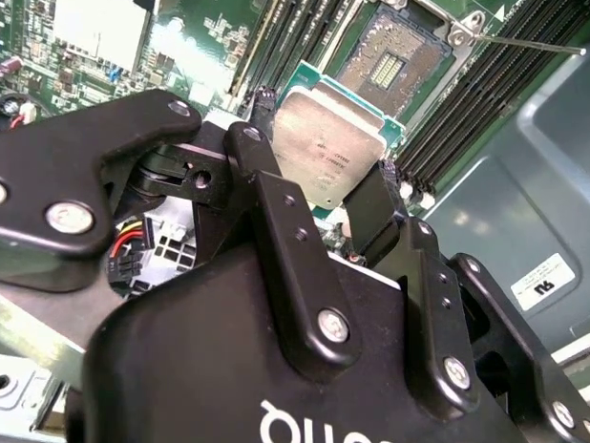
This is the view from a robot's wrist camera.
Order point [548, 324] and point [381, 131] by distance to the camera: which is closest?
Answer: point [381, 131]
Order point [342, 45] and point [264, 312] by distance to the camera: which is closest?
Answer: point [264, 312]
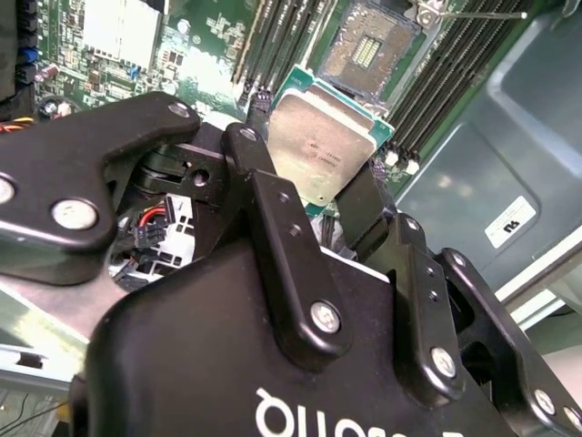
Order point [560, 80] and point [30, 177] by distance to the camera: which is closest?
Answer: point [30, 177]
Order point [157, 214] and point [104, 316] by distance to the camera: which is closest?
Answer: point [104, 316]
